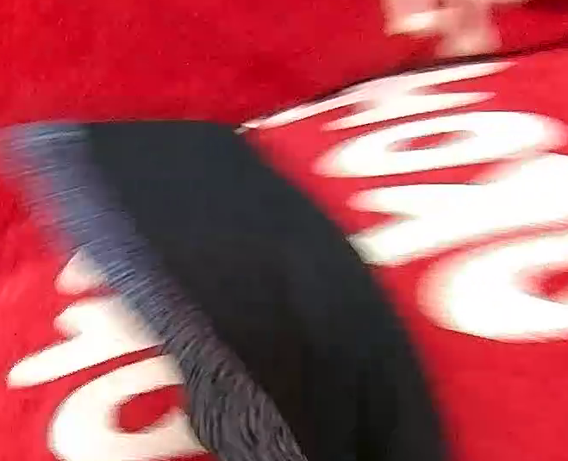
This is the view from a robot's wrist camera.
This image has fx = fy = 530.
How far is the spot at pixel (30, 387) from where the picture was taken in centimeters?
About 26.4 centimeters
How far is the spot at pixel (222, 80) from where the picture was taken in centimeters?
About 37.7 centimeters
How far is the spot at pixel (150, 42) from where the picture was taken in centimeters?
About 34.5 centimeters
